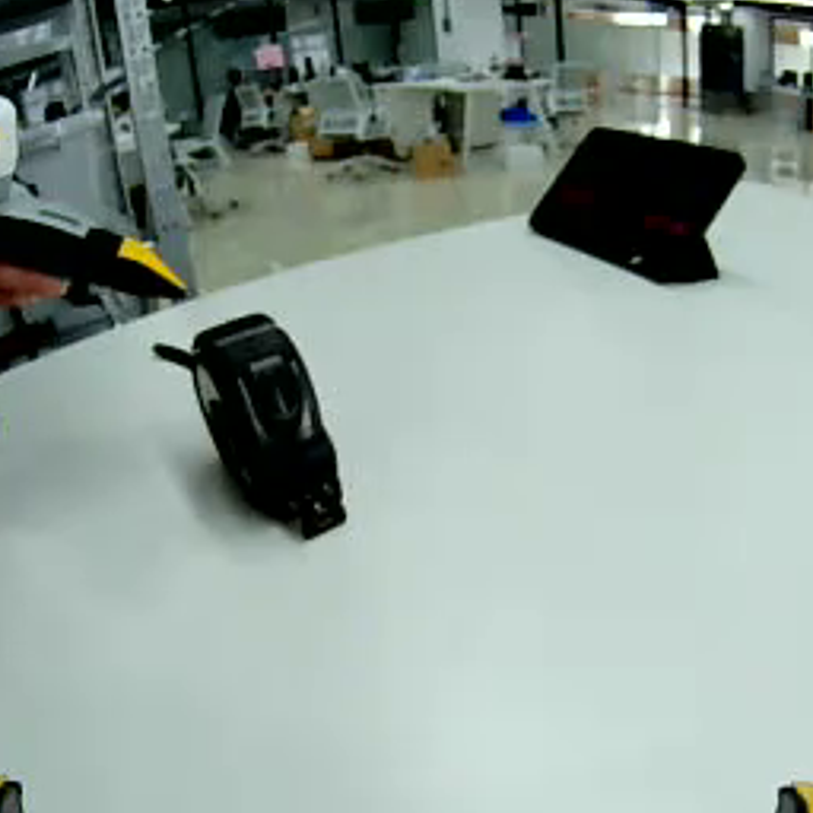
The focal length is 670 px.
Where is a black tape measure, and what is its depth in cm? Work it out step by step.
Pixel: (252, 382)
Opposite edges: (213, 329), (331, 524)
Span in pixels = √((331 - 213)² + (524 - 329)²) = 228 px
Actual span ≈ 11.3 cm
Depth = focal length · actual span / span in pixels = 670 · 11.3 / 228 = 33.2 cm
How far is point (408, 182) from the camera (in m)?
3.93
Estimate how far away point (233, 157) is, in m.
4.93
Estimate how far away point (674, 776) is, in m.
0.19
